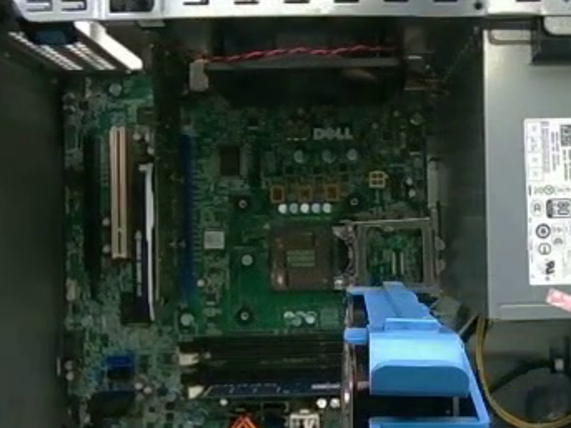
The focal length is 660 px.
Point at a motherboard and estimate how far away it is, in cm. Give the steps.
Position in the image: (223, 218)
Opposite edges: (67, 254), (435, 254)
Apparent size = 435 - 67 = 368 px
Real size ~ 24.4 cm
Distance = focal length * real size / apparent size = 660 * 24.4 / 368 = 43.8 cm
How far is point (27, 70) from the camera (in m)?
0.390
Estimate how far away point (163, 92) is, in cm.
39.2
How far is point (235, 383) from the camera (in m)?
0.430
